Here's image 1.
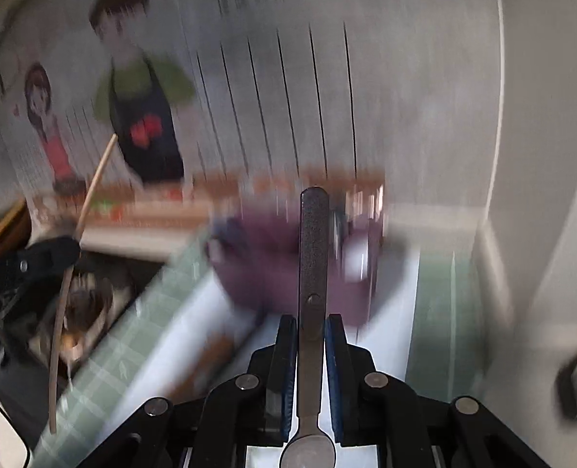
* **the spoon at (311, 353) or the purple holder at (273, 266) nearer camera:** The spoon.
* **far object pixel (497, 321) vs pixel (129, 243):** Pixel (129, 243).
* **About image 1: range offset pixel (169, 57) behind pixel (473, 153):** 51 mm.
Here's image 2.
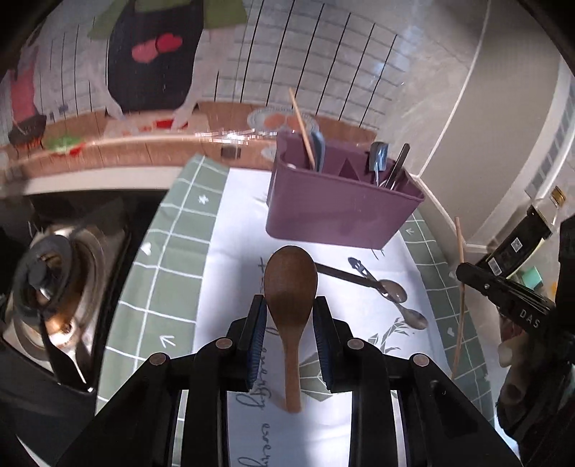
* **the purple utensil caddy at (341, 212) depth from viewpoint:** 245 mm.
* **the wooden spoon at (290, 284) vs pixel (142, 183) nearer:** The wooden spoon at (290, 284).
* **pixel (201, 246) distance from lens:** 237 mm.
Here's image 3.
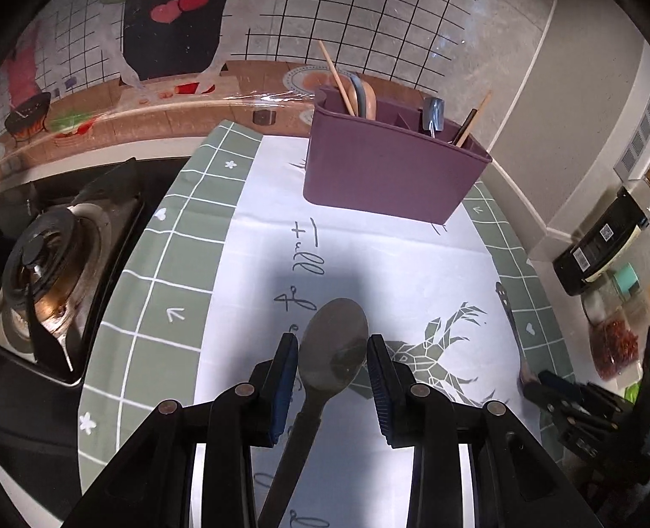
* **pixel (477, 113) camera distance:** 237 mm.
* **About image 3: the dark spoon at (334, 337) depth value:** 123 mm.
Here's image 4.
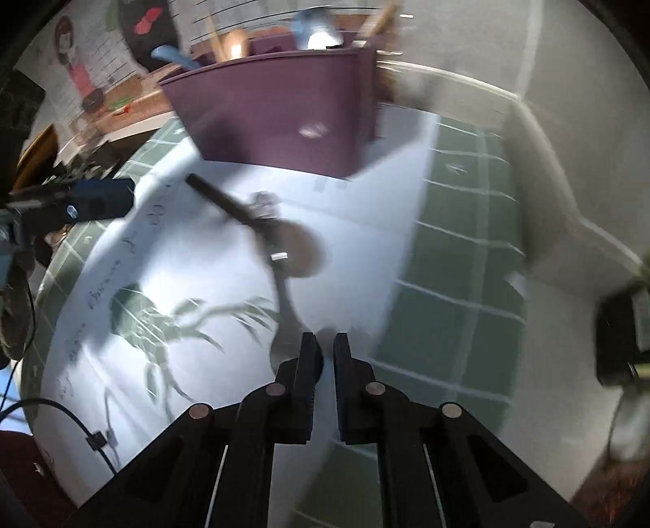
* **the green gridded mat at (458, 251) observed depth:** 143 mm.
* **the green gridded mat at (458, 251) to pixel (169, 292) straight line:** 200 mm.
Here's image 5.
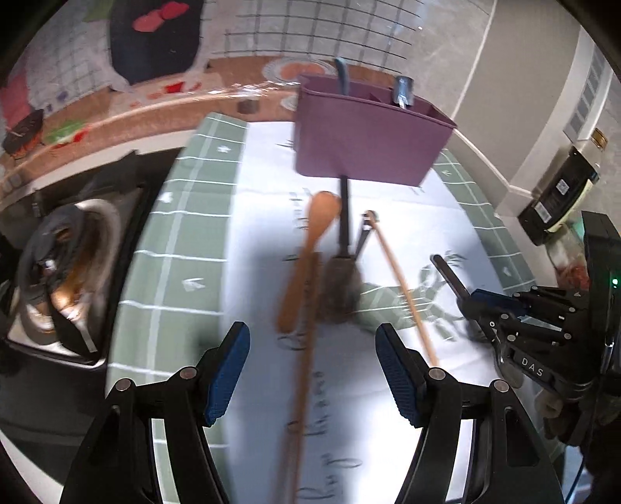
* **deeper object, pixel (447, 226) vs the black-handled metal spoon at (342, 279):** Pixel (447, 226).
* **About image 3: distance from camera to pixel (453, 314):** 216 mm.
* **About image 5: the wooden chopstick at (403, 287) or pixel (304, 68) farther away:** Pixel (304, 68).
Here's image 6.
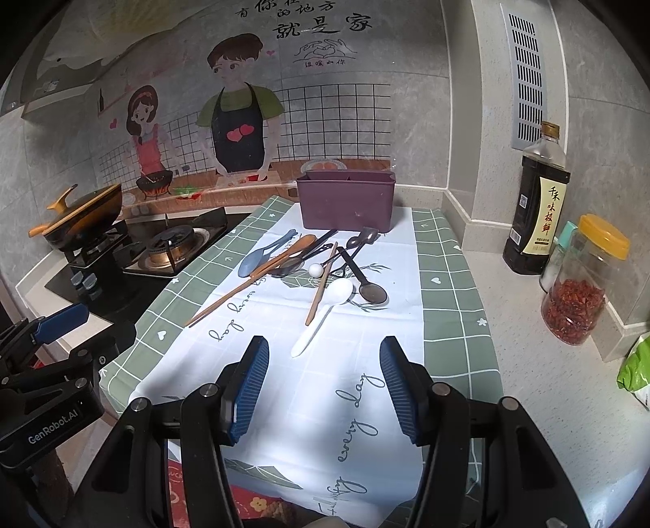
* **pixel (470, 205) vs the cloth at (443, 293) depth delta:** 77 mm.
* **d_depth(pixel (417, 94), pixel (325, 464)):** 268 mm.
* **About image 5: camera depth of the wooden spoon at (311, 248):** 205 mm.
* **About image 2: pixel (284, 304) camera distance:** 136 mm.
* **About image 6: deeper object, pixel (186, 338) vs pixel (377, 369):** Pixel (186, 338).
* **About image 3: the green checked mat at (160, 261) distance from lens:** 181 mm.
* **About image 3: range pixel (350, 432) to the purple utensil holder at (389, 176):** 222 mm.
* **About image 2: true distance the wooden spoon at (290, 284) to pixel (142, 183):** 301 mm.
